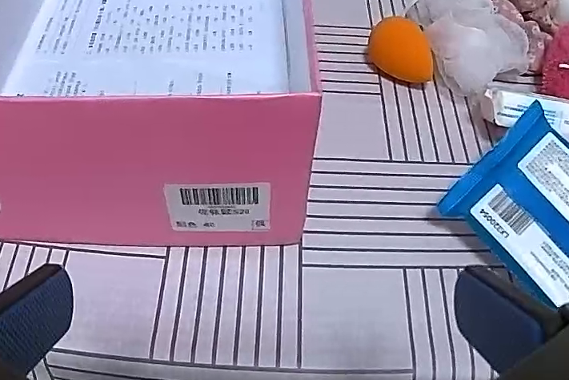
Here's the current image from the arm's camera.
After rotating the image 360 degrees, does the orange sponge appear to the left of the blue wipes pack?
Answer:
yes
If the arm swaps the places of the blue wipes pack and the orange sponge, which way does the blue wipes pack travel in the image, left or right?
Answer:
left
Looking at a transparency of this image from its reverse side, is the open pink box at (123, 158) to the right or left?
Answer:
right
